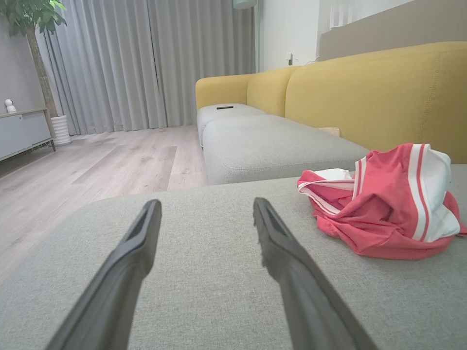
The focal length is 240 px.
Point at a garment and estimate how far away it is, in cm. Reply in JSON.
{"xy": [381, 204], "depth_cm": 26.9}
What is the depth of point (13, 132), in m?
2.125
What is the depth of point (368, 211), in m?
0.279
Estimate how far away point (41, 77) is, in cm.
285.8
